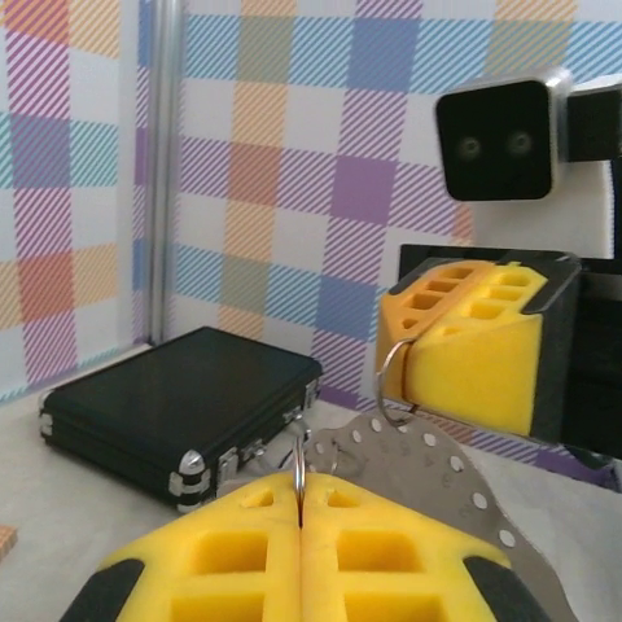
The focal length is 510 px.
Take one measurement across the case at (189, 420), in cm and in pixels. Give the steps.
Real size ≈ 31.0 cm
Edge pixels: (89, 462), (321, 366)
Apparent size = √((321 - 89)² + (462 - 366)²) = 251 px
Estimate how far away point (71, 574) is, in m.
0.399
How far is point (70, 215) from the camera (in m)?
0.712
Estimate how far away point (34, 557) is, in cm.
41.0
